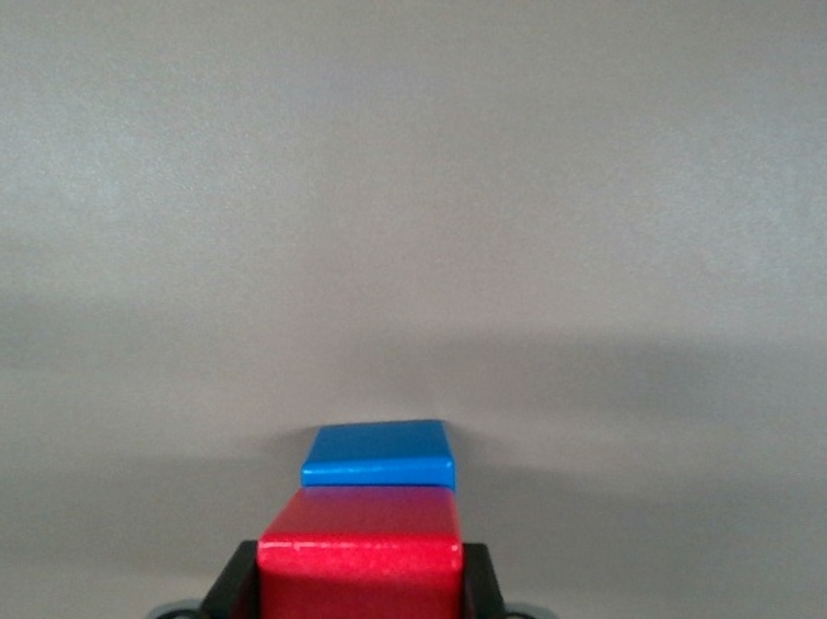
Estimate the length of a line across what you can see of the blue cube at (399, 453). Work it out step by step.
Actual size ≈ 5.0 cm
Edges: (308, 451), (453, 455)
Size in pixels = √((453 − 308)² + (455 − 451)²) = 145 px
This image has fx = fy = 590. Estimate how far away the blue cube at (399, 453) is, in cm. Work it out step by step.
Distance from the camera = focal length × actual size / size in pixels = 590 × 5.0 / 145 = 20.3 cm
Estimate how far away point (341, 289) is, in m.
0.225
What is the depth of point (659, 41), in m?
0.213
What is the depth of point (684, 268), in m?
0.226
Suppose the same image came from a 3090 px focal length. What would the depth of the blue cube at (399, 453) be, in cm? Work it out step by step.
Distance from the camera = focal length × actual size / size in pixels = 3090 × 5.0 / 145 = 106.6 cm
